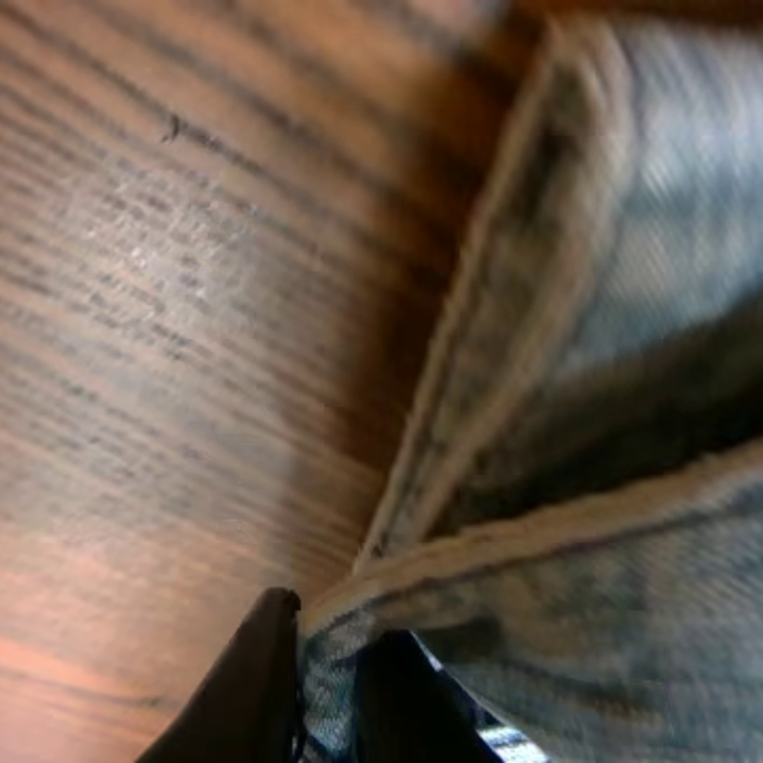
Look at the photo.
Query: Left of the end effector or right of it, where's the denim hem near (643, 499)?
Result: Right
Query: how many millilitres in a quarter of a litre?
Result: A quarter of a litre is 250 millilitres.
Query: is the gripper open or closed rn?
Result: It's closed on a bit of the fabric.
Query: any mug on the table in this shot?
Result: No, no mug.
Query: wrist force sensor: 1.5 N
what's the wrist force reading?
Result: 1.5 N
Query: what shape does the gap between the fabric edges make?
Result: It's roughly a V, narrowing toward the gripper.
